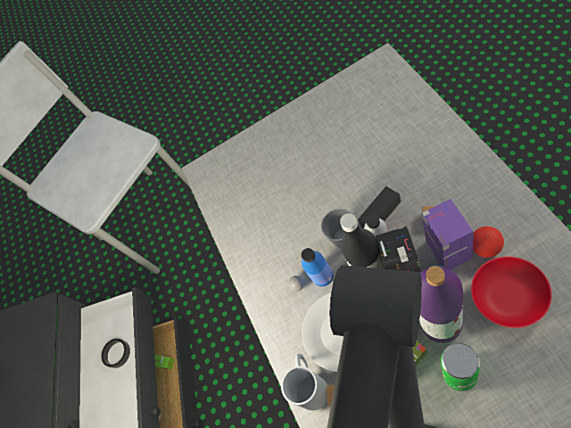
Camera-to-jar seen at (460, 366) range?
approximately 90 centimeters
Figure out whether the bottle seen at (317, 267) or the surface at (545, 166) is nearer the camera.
the bottle seen at (317, 267)
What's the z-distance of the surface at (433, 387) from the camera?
approximately 103 centimeters
